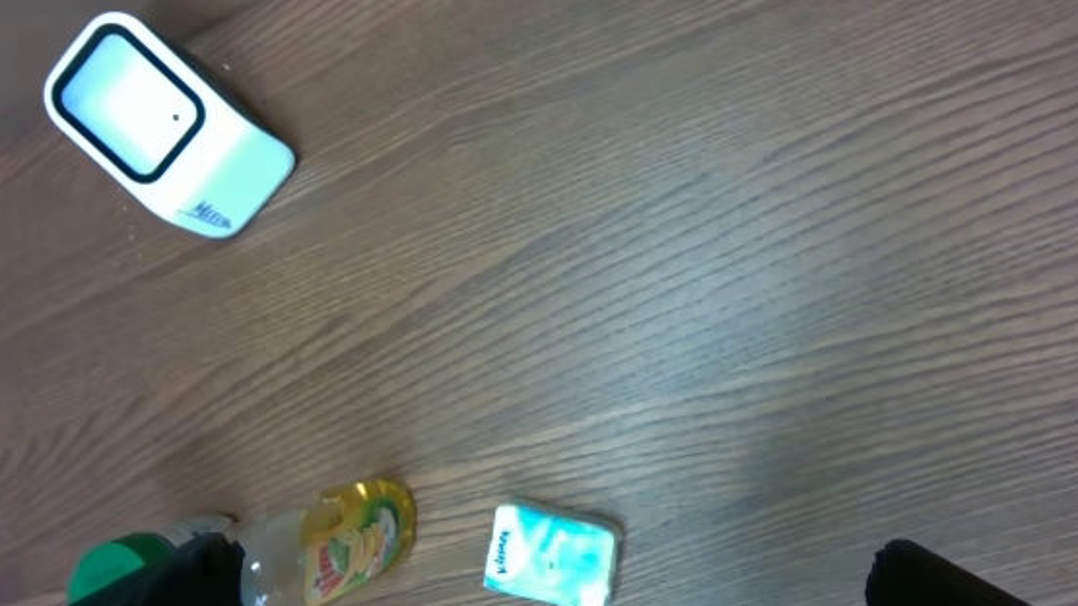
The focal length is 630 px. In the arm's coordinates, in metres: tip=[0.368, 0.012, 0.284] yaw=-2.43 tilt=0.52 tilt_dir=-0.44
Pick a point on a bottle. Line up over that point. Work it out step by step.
Bottle: pixel (319, 548)
Going straight down, the gripper lands at: (682, 421)
Gap right in the image ≈ -0.179 m
Gap up in the image ≈ -0.064 m
Image right, in the arm's axes = (cos(yaw), sin(yaw)) = (cos(-2.43), sin(-2.43)) = (-0.757, -0.653)
Image up, in the arm's axes = (-sin(yaw), cos(yaw)) = (0.653, -0.757)
Move = gap right * image right + gap up * image up = -0.179 * (-0.757, -0.653) + (-0.064) * (0.653, -0.757) = (0.094, 0.165) m
Goal = tip + move = (0.368, 0.012) + (0.094, 0.165) = (0.462, 0.177) m
Distance to move = sqrt(0.094^2 + 0.165^2) = 0.190 m
Lined up to begin with (within 0.02 m)? 0.190 >= 0.02, so no
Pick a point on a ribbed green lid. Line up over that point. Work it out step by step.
Ribbed green lid: pixel (134, 550)
Going straight down, the gripper lands at: (682, 421)
Gap right in the image ≈ -0.317 m
Gap up in the image ≈ -0.080 m
Image right, in the arm's axes = (cos(yaw), sin(yaw)) = (cos(-2.43), sin(-2.43)) = (-0.757, -0.653)
Image up, in the arm's axes = (-sin(yaw), cos(yaw)) = (0.653, -0.757)
Move = gap right * image right + gap up * image up = -0.317 * (-0.757, -0.653) + (-0.080) * (0.653, -0.757) = (0.188, 0.268) m
Goal = tip + move = (0.368, 0.012) + (0.188, 0.268) = (0.556, 0.280) m
Distance to move = sqrt(0.188^2 + 0.268^2) = 0.327 m
Lined up to begin with (within 0.02 m)? 0.327 >= 0.02, so no
